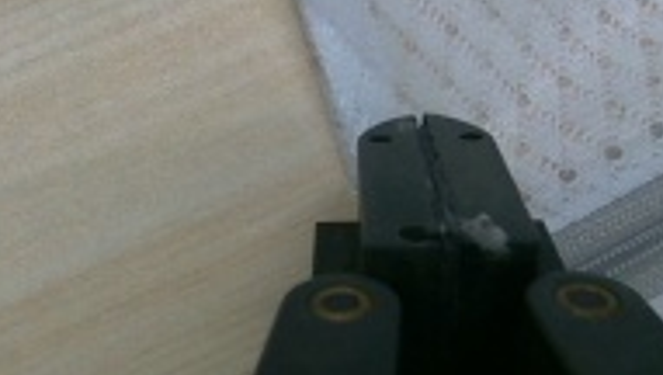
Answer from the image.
depth from camera for the spot at pixel (255, 126)
Answer in a sentence. -> In camera coordinates, the spot at pixel (255, 126) has a depth of 0.114 metres.
Who's farther from the camera here, the spot at pixel (657, 178) or the spot at pixel (341, 348)? Answer in a sentence. -> Between the spot at pixel (657, 178) and the spot at pixel (341, 348), the one lying at greater depth is the spot at pixel (657, 178).
Let me know the depth of the spot at pixel (598, 157). Answer in a sentence. -> The image puts the spot at pixel (598, 157) at a depth of 0.116 metres.
i need the depth for the spot at pixel (463, 109)
Answer in a sentence. -> The camera is separated from the spot at pixel (463, 109) by 0.115 metres.
